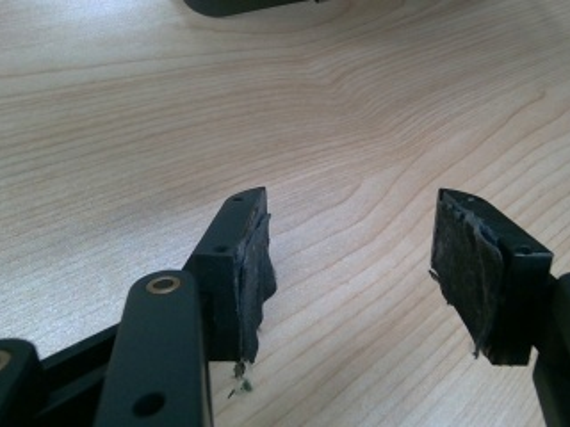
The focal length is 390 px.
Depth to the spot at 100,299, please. About 115 millimetres
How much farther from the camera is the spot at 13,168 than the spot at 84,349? About 55 millimetres
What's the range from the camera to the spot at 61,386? About 64 millimetres
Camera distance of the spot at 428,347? About 135 millimetres
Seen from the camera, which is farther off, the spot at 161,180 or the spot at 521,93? The spot at 521,93
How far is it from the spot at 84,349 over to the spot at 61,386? About 6 millimetres
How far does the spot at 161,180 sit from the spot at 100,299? About 42 millimetres
